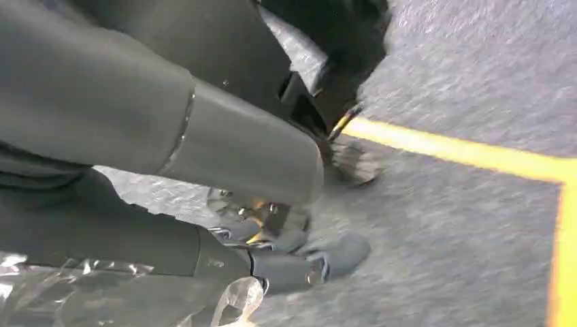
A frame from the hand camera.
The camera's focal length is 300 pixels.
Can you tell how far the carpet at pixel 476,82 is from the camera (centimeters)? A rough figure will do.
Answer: about 72 centimeters
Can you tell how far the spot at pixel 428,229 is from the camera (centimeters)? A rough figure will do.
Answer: about 65 centimeters
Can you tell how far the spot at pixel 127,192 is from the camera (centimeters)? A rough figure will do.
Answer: about 82 centimeters
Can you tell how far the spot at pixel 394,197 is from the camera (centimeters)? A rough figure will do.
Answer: about 68 centimeters
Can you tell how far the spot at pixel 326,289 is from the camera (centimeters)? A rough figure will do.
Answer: about 65 centimeters
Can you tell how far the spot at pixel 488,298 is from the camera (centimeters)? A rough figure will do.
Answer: about 59 centimeters
